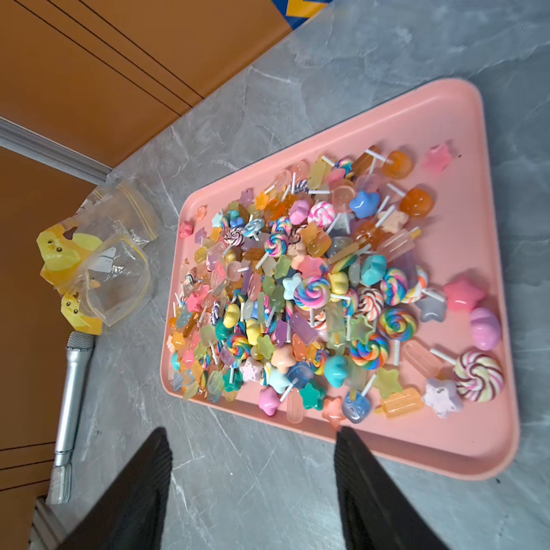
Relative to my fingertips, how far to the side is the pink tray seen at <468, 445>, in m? right 0.137
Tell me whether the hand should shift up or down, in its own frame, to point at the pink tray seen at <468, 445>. down
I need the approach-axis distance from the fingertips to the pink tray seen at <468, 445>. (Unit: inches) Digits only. 2.6
